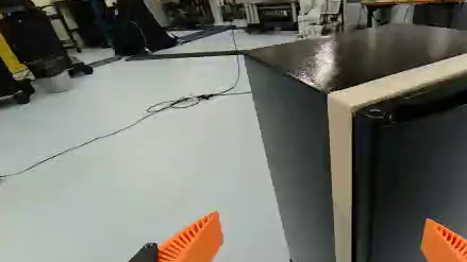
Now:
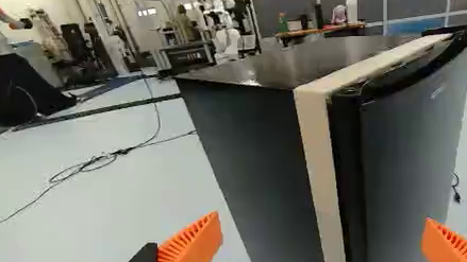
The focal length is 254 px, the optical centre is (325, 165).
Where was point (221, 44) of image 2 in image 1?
[306, 6]
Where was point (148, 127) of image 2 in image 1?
[230, 77]
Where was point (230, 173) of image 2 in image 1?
[274, 147]
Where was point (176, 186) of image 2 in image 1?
[240, 137]
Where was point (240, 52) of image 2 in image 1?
[323, 16]
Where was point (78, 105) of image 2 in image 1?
[177, 46]
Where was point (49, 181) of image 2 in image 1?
[146, 111]
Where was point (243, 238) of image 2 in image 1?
[278, 203]
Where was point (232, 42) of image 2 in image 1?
[316, 6]
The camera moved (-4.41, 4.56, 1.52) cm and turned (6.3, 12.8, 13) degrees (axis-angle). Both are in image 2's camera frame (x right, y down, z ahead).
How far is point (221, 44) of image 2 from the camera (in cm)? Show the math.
Match in image 1: (306, 6)
Lens distortion: small
Without the rotation = (306, 6) rotated by (-6.3, -12.8, -13) degrees = (217, 49)
Parallax in y = 49 − 44 = 5 px, too small to triangulate
Depth by eye ≈ 261.2 cm
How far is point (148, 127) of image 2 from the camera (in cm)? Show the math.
Match in image 1: (230, 77)
Lens distortion: small
Without the rotation = (230, 77) rotated by (-6.3, -12.8, -13) degrees = (146, 130)
Parallax in y = 130 − 127 = 3 px, too small to triangulate
Depth by eye ≈ 292.5 cm
